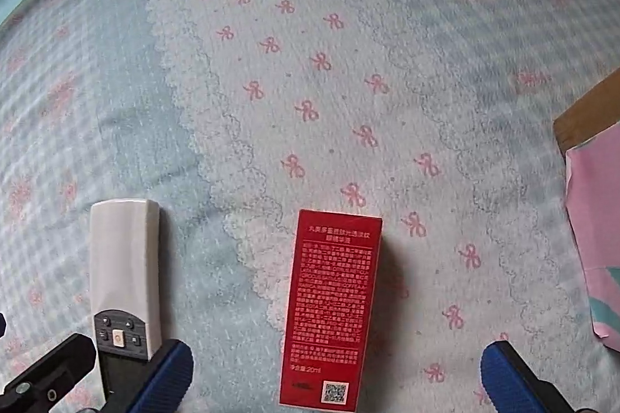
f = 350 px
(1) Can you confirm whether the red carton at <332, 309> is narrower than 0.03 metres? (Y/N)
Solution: N
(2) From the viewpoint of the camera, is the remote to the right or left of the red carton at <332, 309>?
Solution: left
